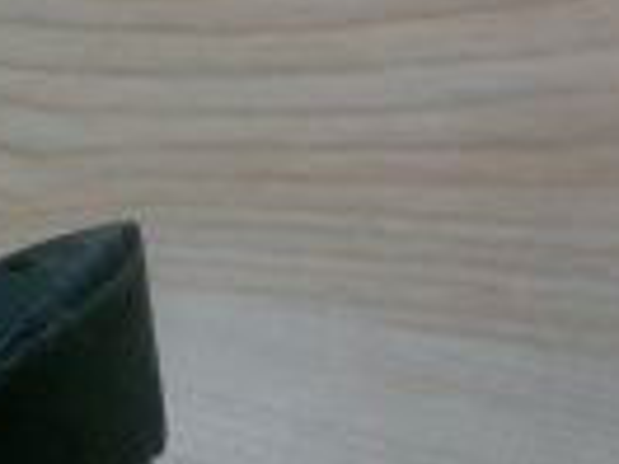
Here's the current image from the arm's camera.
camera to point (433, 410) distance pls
5.1 inches
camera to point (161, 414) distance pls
3.9 inches
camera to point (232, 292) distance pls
6.0 inches
